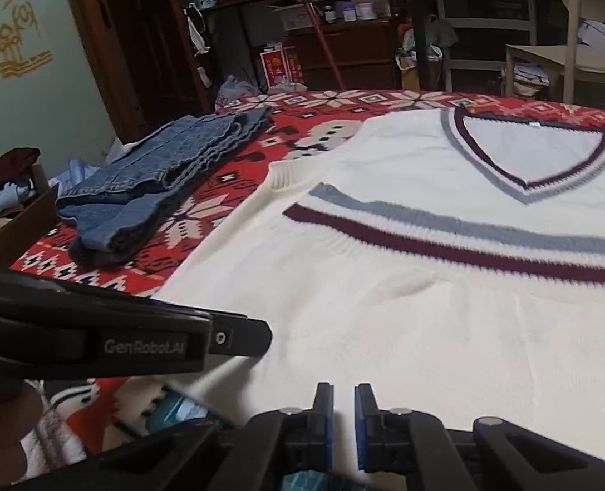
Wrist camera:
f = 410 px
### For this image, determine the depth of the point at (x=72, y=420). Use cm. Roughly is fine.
about 21 centimetres

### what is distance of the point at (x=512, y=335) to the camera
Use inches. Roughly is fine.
about 7 inches

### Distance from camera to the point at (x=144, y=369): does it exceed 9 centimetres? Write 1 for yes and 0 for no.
1

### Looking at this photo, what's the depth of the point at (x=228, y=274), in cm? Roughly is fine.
about 27 centimetres

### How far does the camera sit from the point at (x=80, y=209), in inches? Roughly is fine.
about 17 inches

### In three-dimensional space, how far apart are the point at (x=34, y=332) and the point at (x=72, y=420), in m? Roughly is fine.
about 0.16 metres

